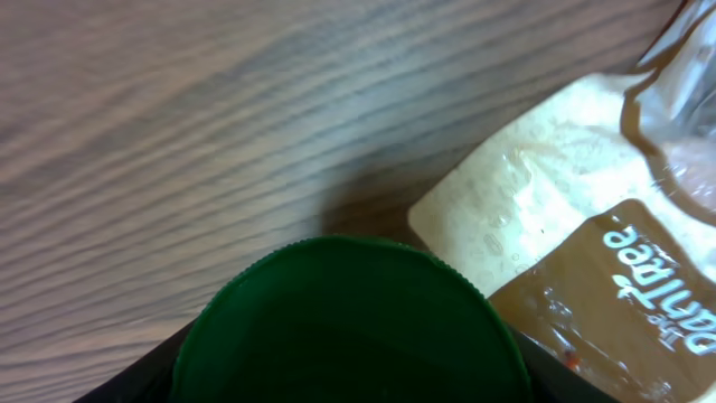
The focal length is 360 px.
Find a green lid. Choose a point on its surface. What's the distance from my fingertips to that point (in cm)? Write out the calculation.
Where the fingertips would meet: at (354, 333), depth ≈ 9.5 cm
Green lid: at (349, 322), depth ≈ 6.6 cm
Ahead = object depth − fingertip depth = 6.6 − 9.5 = -2.9 cm
Right of the fingertips ≈ -0.1 cm
Down from the fingertips ≈ -1.3 cm
Distance = √(ahead² + right² + down²) = √((-2.9)² + (-0.1)² + (-1.3)²) = 3.2 cm
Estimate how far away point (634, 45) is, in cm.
15.8
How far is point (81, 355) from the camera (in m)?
0.20
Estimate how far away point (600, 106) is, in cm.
12.6
